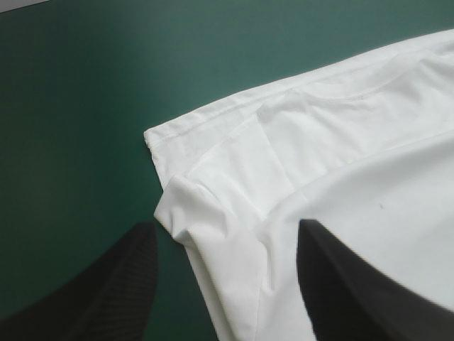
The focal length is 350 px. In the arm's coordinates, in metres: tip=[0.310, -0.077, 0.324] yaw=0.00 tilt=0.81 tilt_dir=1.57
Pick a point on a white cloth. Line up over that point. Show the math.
White cloth: pixel (342, 145)
Spot straight below the gripper: (228, 292)
Gap right in the picture ≈ 0.138 m
Gap up in the picture ≈ 0.157 m
Picture right, in the arm's axes = (cos(yaw), sin(yaw)) = (cos(0.00), sin(0.00)) = (1.000, 0.000)
Picture up, in the arm's axes = (-sin(yaw), cos(yaw)) = (0.000, 1.000)
Move = gap right × picture right + gap up × picture up = 0.138 × (1.000, 0.000) + 0.157 × (0.000, 1.000) = (0.138, 0.157) m
Target = tip + move = (0.310, -0.077) + (0.138, 0.157) = (0.448, 0.080) m
Length of the move = √(0.138² + 0.157²) = 0.209 m
Lined up before the move (within 0.02 m)? 0.209 ≥ 0.02, so no
